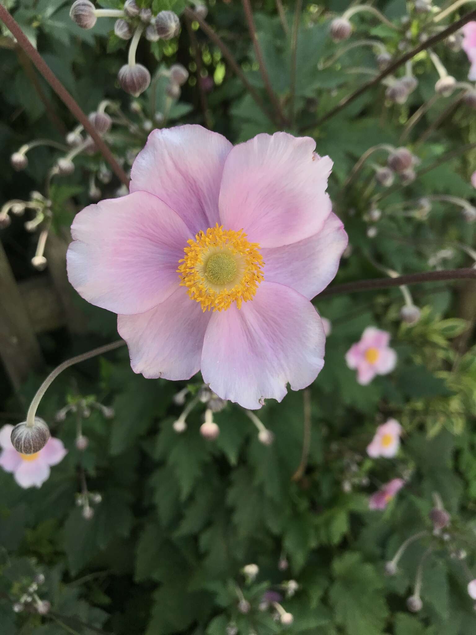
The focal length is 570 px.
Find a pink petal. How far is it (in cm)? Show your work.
Pixel: (263, 347)
Edge pixels: (210, 385), (315, 311)
Size in the image = sqrt((315 - 210)^2 + (385 - 311)^2) = 128 px
True size ≈ 3.2 cm
Distance from the camera = focal length * true size / size in the image = 570 * 3.2 / 128 = 14.2 cm
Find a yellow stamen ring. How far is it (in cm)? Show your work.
Pixel: (221, 268)
Edge pixels: (180, 282), (261, 255)
Size in the image = sqrt((261 - 180)^2 + (282 - 255)^2) = 85 px
True size ≈ 2.2 cm
Distance from the camera = focal length * true size / size in the image = 570 * 2.2 / 85 = 14.8 cm
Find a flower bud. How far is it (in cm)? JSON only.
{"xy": [30, 436], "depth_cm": 13.2}
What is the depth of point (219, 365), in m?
0.142
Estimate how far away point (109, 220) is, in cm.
13.0
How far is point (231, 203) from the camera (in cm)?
13.9
